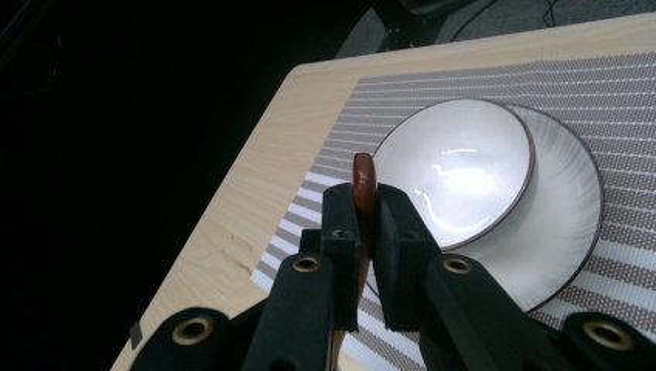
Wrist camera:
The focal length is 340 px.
Looking at point <386, 351> and point <245, 260>, the camera sits closer to point <386, 351>.
The camera is separated from point <311, 272> by 6.9 cm.
Along the camera's viewing axis, point <127, 345> is 50.5 cm out.
